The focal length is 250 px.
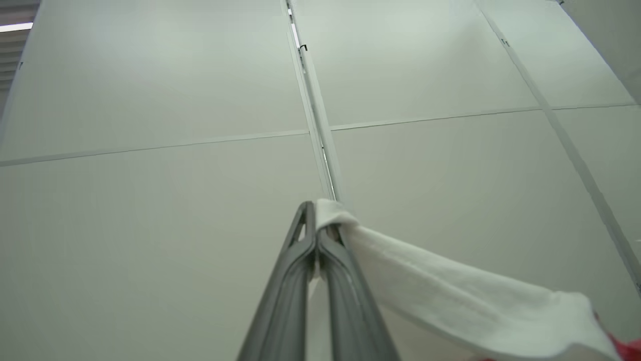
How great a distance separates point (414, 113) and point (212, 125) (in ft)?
2.34

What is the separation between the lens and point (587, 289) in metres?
0.73

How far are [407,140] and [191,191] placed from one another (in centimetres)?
73.0

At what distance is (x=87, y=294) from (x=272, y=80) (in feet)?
2.70

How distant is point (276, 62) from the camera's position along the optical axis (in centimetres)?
89.4

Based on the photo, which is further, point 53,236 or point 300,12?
point 300,12

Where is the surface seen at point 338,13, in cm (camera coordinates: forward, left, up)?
(95.7, -5.8, 70.4)

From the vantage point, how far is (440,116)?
925 millimetres

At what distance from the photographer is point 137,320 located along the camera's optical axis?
587 mm

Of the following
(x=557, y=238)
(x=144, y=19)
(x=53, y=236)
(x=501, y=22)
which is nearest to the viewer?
(x=53, y=236)

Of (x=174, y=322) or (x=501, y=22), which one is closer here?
(x=174, y=322)

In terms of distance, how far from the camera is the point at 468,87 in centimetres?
100.0

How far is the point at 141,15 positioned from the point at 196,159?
611mm

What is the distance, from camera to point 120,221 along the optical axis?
0.65m

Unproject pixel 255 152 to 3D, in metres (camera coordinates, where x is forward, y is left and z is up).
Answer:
(0.772, 0.214, 0.121)

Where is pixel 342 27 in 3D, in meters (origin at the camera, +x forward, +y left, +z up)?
(0.955, -0.076, 0.645)

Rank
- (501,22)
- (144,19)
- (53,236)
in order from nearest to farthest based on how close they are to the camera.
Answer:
(53,236) → (144,19) → (501,22)

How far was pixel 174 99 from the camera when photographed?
784 mm

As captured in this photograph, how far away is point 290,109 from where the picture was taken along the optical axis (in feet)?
2.75

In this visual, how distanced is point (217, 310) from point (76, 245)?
0.41m

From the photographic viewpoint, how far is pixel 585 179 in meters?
0.90

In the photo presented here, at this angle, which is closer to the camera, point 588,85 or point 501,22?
point 588,85

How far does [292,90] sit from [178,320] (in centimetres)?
77.6
